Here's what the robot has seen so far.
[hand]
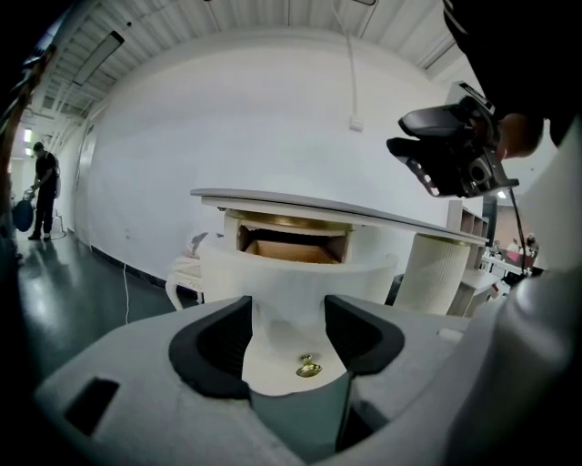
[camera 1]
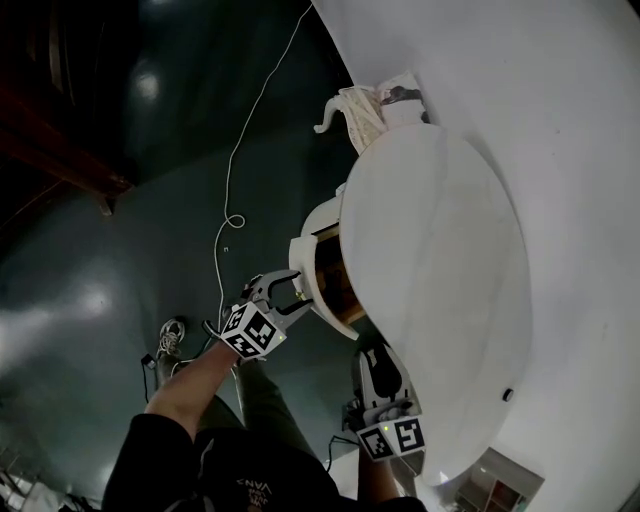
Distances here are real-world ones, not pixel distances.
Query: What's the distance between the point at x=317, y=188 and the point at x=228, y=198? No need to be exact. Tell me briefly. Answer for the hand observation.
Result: About 66 cm apart.
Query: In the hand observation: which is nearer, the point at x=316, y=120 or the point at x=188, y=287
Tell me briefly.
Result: Going with the point at x=188, y=287.
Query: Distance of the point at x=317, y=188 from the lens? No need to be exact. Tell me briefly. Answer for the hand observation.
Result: Maybe 76 cm.
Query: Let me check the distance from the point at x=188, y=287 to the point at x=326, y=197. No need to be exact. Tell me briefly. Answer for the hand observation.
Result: About 89 cm apart.
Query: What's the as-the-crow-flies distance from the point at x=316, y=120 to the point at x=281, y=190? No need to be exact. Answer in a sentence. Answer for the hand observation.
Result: The distance is about 50 cm.
